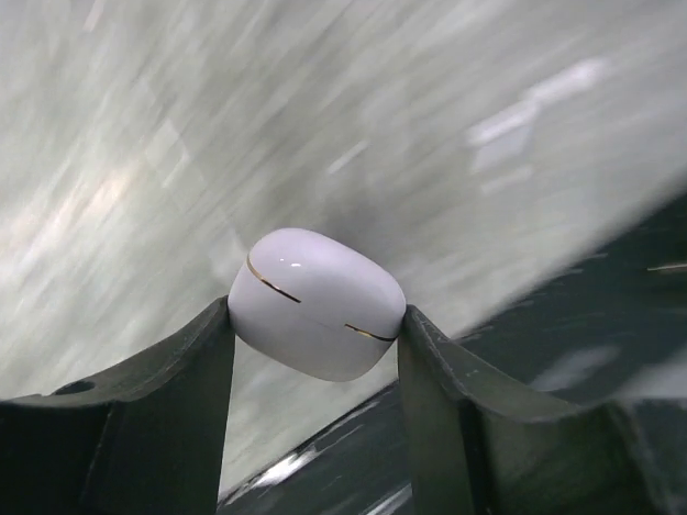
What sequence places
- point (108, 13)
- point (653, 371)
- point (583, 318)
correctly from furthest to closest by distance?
point (653, 371) > point (583, 318) > point (108, 13)

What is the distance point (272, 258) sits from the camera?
0.125m

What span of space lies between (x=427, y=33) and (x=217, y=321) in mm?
217

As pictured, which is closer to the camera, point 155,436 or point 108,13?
point 155,436

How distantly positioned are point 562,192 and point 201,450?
27.5 centimetres

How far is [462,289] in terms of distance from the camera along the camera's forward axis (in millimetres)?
274

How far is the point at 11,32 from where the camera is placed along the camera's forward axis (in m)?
0.196

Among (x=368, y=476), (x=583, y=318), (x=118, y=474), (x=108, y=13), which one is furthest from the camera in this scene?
(x=583, y=318)

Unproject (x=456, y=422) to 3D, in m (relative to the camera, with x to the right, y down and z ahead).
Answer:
(0.020, 0.029, 0.075)

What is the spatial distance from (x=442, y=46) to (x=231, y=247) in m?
0.171

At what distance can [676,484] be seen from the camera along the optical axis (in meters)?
0.032

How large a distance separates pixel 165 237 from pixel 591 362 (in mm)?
293

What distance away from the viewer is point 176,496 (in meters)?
0.085

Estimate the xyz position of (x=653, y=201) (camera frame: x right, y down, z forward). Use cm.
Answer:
(22.5, -4.1, 31.1)

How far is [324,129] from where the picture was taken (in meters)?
0.240

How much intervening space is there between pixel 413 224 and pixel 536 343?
0.122m

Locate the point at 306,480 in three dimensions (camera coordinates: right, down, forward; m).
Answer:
(-0.022, 0.134, 0.255)

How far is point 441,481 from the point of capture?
85 mm

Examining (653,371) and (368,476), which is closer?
(368,476)

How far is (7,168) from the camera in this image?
200 millimetres

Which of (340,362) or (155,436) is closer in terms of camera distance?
(155,436)

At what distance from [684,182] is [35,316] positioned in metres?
0.427

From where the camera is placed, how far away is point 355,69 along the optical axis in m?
0.242
